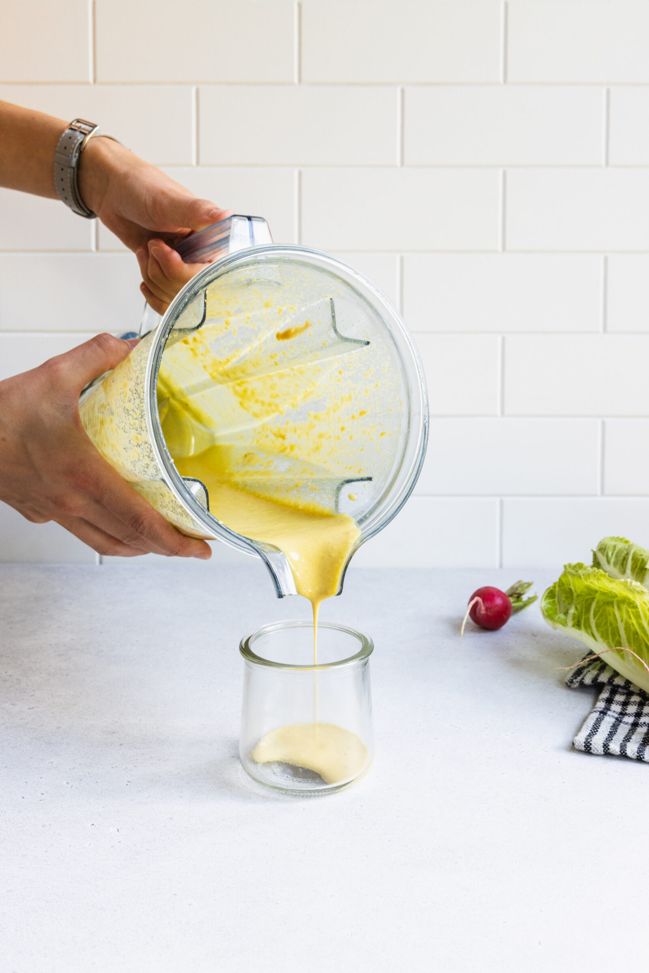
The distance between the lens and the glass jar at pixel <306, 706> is 613 mm.
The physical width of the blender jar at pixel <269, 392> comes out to 174 mm.
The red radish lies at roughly 822 mm from the camera.
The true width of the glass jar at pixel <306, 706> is 64 mm.
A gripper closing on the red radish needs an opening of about 29 mm.
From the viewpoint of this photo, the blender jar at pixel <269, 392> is 648 mm away.
